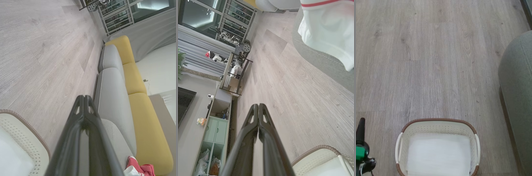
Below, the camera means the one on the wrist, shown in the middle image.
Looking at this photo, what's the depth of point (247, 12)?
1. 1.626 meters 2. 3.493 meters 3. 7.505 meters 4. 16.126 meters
2.

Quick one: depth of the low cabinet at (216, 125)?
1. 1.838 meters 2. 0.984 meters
1.

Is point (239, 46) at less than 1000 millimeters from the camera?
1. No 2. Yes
1.

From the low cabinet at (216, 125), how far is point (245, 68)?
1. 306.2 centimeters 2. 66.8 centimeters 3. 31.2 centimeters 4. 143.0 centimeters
4.

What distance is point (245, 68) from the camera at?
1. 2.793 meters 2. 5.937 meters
1.

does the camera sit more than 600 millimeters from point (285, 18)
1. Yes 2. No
1.

